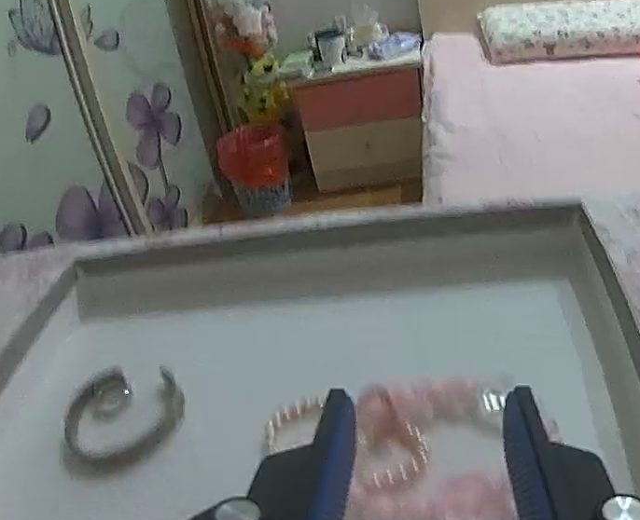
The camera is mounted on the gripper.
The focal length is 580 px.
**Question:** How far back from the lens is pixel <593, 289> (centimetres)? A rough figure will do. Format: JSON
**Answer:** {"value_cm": 26}

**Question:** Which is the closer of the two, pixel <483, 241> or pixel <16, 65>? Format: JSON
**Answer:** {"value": "pixel <483, 241>"}

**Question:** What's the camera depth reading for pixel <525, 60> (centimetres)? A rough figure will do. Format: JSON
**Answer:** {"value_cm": 159}

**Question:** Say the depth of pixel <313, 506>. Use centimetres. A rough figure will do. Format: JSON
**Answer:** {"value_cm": 8}

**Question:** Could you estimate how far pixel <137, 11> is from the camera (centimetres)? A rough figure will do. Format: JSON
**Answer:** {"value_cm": 176}

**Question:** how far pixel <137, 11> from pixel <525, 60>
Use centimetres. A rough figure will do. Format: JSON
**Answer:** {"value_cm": 129}

